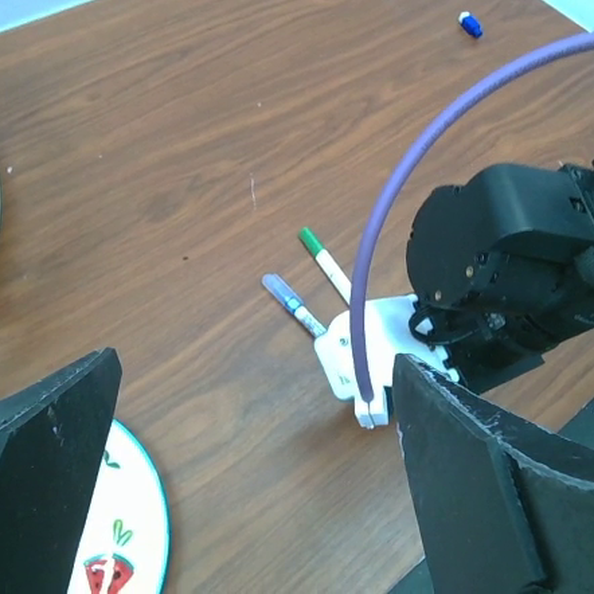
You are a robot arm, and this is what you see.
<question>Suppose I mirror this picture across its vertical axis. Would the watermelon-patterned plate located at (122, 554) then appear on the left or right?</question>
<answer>right</answer>
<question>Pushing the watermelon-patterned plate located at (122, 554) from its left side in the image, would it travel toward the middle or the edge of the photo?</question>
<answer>the middle</answer>
